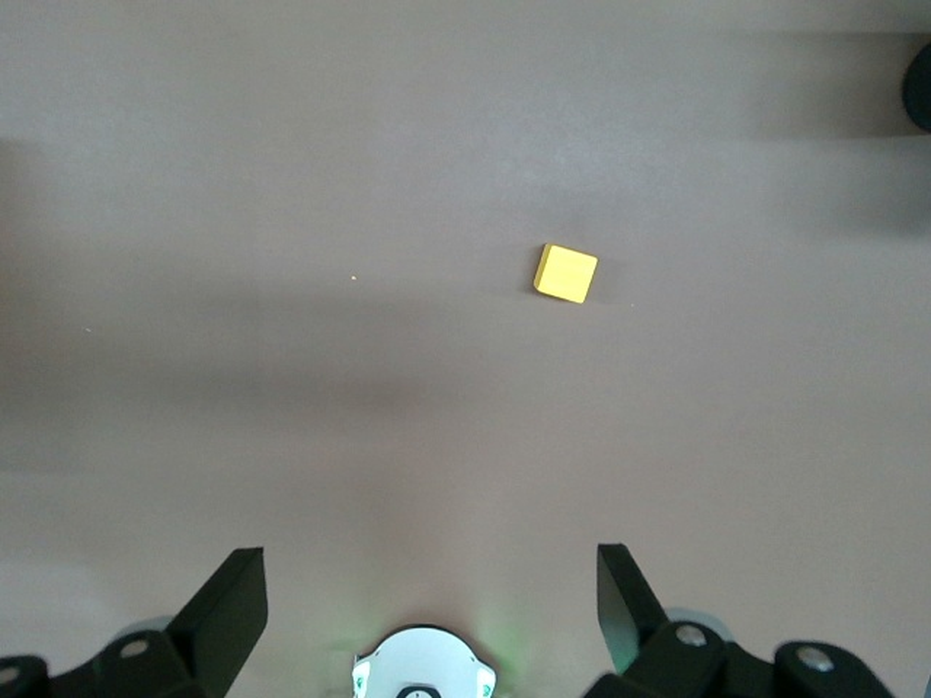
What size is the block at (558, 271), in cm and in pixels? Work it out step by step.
Real size ≈ 5.8 cm
Endpoints: (536, 265), (591, 282)
Size in pixels = √((591 − 536)² + (282 − 265)²) = 58 px
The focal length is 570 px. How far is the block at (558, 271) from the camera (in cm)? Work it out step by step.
Depth = focal length × real size / size in pixels = 570 × 5.8 / 58 = 57.0 cm
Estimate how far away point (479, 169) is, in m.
0.601
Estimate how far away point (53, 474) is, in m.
0.690
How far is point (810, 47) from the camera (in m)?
0.568
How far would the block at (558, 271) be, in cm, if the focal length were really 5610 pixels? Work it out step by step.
Depth = focal length × real size / size in pixels = 5610 × 5.8 / 58 = 561.0 cm
